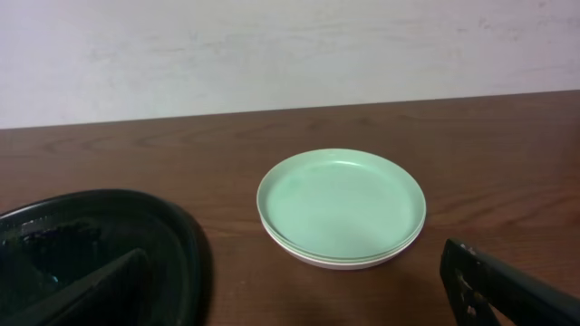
Check whether the width of the plates at (342, 210) is under 90mm.

No.

Length of the straight line joining the plates at (342, 210) and the table at (507, 144) in millimeters? Number only.

291

Need depth of the plates at (342, 210) from the camera. Measure in millimeters. Number only.

342

Which is closest to the camera between the table at (507, 144) and the bare tray at (173, 227)?

bare tray

